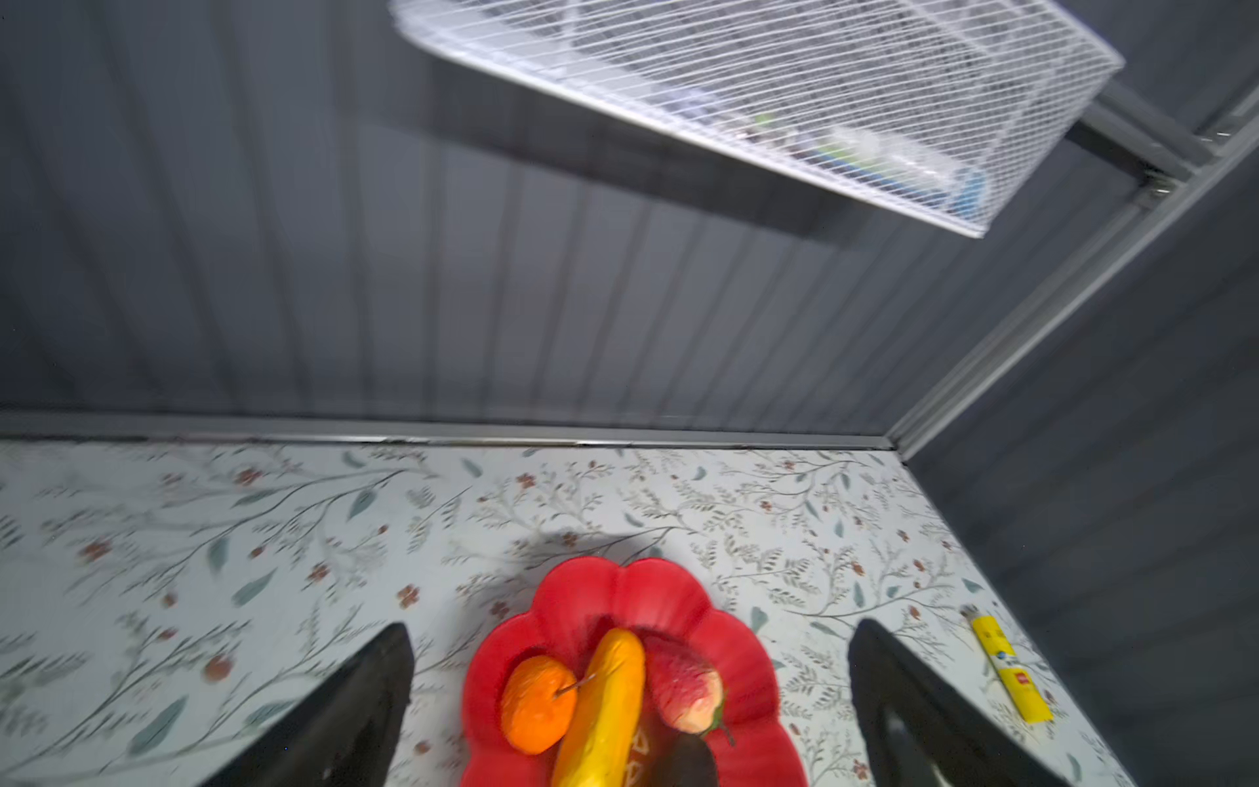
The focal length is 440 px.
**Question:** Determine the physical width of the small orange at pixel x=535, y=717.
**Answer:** 5.0 cm

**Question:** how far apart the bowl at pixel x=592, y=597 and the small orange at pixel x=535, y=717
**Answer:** 9.8 cm

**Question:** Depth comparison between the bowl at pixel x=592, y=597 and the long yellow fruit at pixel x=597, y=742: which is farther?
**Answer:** The bowl

